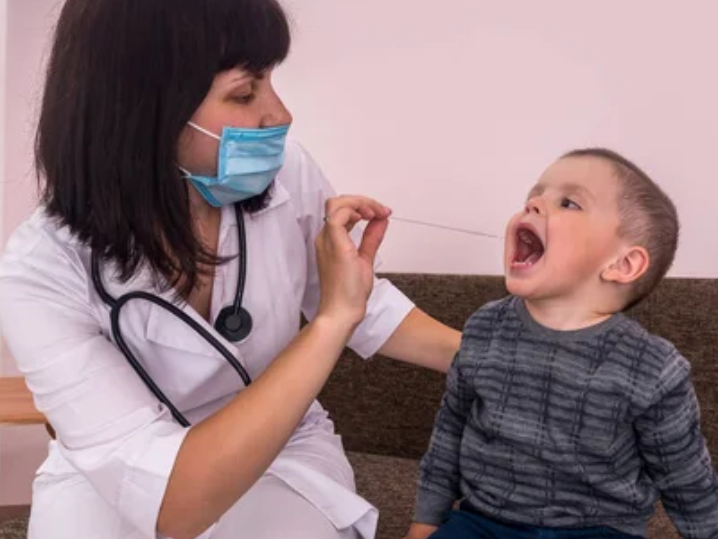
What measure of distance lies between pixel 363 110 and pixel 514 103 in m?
0.40

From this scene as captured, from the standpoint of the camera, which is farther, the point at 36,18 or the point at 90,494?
the point at 36,18

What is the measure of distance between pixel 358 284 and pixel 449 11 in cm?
118

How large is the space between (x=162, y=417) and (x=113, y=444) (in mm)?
68

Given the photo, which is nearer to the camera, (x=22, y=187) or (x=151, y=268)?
(x=151, y=268)

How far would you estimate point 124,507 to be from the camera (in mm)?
1116

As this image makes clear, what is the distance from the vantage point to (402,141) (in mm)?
2237

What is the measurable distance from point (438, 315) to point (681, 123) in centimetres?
61

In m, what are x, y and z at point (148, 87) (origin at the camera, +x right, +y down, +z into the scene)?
(-0.26, -0.22, 1.21)

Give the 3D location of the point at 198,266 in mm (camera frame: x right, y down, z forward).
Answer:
(-212, -4, 1308)

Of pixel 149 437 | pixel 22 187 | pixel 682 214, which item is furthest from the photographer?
pixel 22 187

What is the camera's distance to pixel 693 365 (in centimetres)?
172

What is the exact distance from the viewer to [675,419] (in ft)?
3.81

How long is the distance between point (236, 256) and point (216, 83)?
9.3 inches

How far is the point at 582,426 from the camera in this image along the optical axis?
1.19m

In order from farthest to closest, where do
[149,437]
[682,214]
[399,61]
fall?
[399,61] > [682,214] > [149,437]

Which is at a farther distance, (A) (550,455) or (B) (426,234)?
(B) (426,234)

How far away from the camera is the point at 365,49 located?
2.30 meters

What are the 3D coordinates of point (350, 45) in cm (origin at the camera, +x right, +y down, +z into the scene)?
(-2, -53, 233)

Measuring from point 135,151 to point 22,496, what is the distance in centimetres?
213

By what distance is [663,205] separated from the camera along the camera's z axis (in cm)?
127

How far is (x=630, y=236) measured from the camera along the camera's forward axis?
1252mm

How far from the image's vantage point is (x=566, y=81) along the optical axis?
201cm
